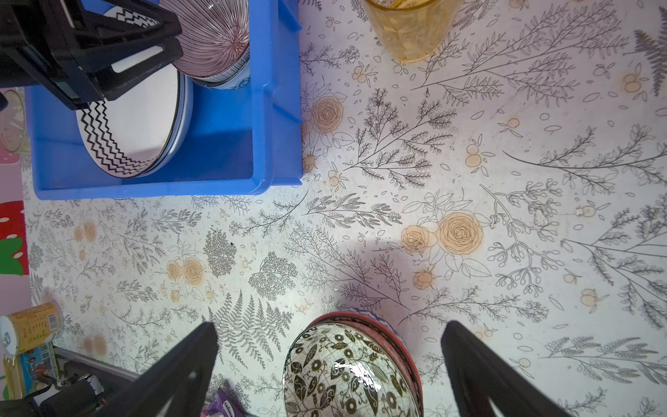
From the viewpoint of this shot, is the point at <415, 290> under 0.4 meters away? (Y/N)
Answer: Y
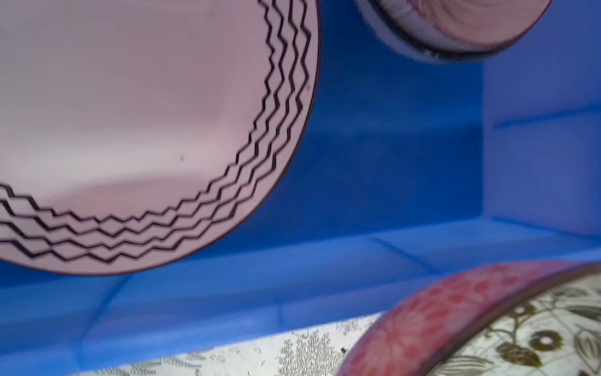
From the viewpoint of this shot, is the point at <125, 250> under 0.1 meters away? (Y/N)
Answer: N
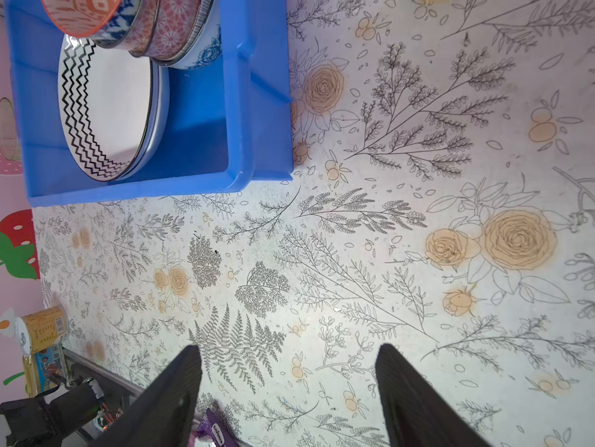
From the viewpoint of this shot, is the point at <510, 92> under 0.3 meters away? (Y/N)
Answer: Y
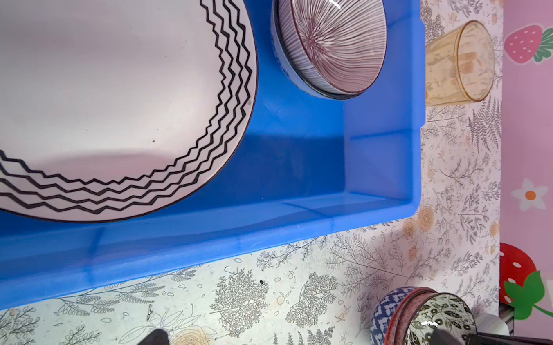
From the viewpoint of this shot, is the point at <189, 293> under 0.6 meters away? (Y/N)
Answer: Y
